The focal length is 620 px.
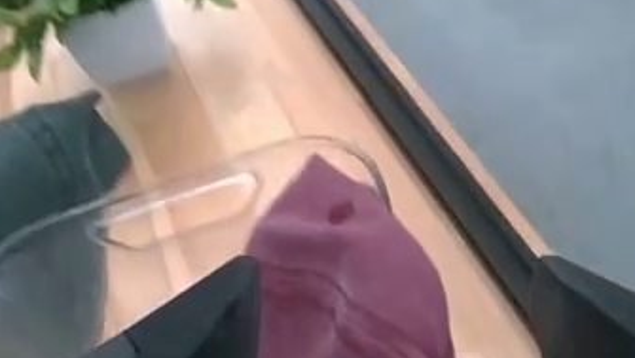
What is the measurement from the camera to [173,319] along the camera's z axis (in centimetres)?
8.0

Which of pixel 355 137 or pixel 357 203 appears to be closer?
pixel 357 203

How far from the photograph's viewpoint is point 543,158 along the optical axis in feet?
4.492

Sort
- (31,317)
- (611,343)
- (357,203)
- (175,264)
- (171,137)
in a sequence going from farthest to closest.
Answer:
(171,137) → (175,264) → (31,317) → (357,203) → (611,343)

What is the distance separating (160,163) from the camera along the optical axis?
0.414 meters

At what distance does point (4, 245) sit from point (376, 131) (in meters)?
0.231

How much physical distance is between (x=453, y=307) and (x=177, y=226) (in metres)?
0.173

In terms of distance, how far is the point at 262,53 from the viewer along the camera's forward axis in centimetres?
46.7

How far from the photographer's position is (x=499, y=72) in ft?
5.077

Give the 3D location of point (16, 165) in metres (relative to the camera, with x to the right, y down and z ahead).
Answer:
(-0.170, -0.007, 0.351)

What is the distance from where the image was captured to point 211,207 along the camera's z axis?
15.26 inches

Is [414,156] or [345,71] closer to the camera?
[414,156]

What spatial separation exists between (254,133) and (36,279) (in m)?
0.163

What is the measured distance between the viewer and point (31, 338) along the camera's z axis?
1.039ft

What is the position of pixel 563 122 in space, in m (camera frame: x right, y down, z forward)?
(0.577, -0.133, 1.426)

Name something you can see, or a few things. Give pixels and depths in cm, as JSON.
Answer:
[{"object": "hat", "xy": [342, 326], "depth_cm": 16.8}]

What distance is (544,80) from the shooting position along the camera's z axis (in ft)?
4.969

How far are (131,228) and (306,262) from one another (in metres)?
0.226
